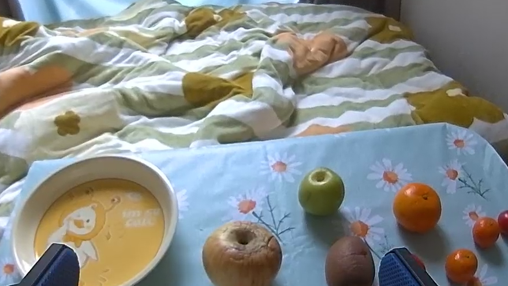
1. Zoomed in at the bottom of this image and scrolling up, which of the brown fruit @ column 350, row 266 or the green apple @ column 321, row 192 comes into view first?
the brown fruit
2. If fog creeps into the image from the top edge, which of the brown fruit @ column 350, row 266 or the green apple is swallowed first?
the green apple
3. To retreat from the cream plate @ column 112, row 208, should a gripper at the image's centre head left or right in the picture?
right
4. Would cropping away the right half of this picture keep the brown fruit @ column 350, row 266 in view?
no
